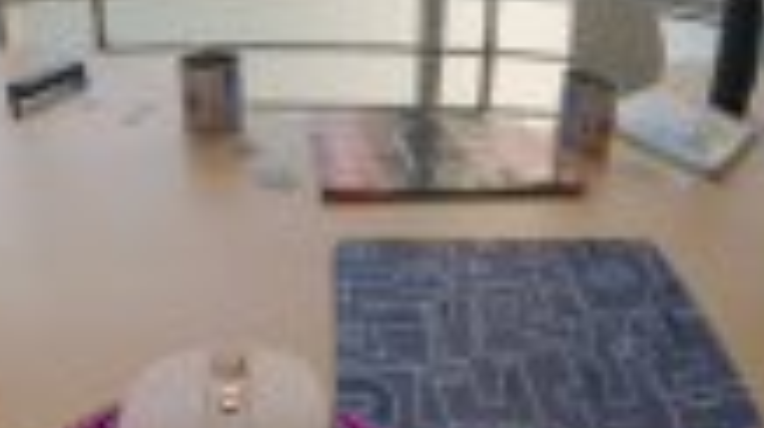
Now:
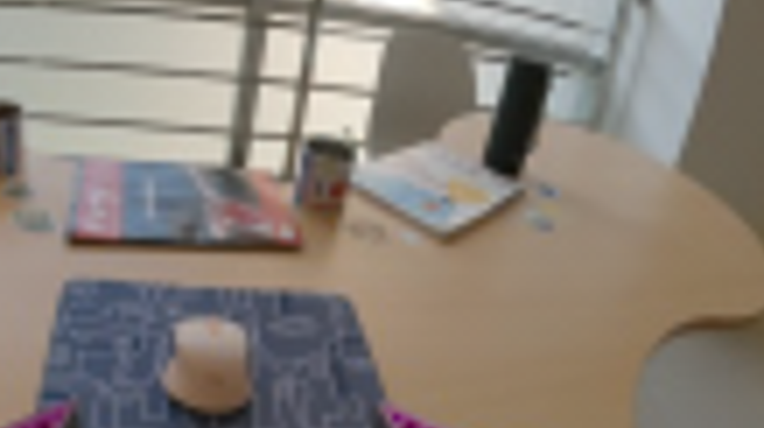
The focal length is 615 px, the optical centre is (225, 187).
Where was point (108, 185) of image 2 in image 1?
[352, 136]
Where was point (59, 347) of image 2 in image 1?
[348, 322]
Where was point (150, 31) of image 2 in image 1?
[323, 7]
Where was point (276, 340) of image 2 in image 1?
[598, 293]
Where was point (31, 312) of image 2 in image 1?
[298, 281]
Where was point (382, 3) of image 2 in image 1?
out of view
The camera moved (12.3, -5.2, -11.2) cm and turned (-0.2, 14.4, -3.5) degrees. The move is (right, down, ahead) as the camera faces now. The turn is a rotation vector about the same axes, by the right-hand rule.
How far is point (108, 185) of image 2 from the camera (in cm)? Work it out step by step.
Match in image 1: (352, 136)
Lens distortion: small
With the camera's turn undone = (352, 136) rotated by (0.2, -14.4, 3.5) degrees = (199, 138)
Disparity in x = 199 − 108 = 91 px
Pixels from centre = 199 − 225 = -26 px
Depth = (focal length × move right − pixels from centre × move ahead) ÷ disparity = (615 × 12.3 − (-26) × (-11.2)) ÷ 91 = (7564.5 − 291.2) ÷ 91 = 7273.3 ÷ 91 = 79.9 cm
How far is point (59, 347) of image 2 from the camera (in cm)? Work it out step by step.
Match in image 1: (348, 322)
Lens distortion: too large to triangulate
Estimated depth ≈ 52.5 cm
